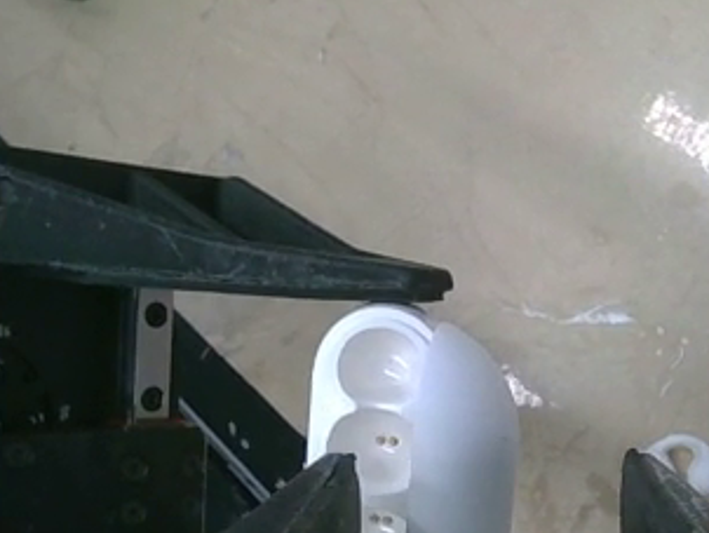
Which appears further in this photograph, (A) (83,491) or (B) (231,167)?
(B) (231,167)

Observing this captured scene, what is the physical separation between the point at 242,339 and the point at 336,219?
74 mm

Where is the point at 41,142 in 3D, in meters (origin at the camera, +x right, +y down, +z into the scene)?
(-0.179, -0.070, 0.578)

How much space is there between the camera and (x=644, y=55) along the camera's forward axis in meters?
0.35

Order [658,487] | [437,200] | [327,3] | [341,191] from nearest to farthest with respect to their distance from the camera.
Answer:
[658,487] < [437,200] < [341,191] < [327,3]

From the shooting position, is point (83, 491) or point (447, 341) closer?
point (447, 341)

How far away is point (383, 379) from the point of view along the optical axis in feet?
0.49

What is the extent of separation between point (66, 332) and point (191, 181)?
0.144ft

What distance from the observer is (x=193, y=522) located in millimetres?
225

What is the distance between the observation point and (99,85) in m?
0.55

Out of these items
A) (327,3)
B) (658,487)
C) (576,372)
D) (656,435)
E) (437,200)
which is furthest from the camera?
(327,3)

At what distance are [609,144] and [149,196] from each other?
8.08 inches

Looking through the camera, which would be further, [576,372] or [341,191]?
[341,191]

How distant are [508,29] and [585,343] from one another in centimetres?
13.9

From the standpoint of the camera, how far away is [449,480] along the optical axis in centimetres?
14.9

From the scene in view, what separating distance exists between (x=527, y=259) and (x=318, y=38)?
0.537ft

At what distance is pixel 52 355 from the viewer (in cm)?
21.6

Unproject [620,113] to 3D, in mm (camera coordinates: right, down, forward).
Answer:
(101, -58, 348)

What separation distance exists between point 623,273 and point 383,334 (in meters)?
0.20

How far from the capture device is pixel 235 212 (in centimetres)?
21.5

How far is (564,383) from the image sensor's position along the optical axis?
33.8 centimetres

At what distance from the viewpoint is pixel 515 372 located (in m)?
0.35

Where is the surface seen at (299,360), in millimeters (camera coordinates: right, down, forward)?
(-24, 43, 421)
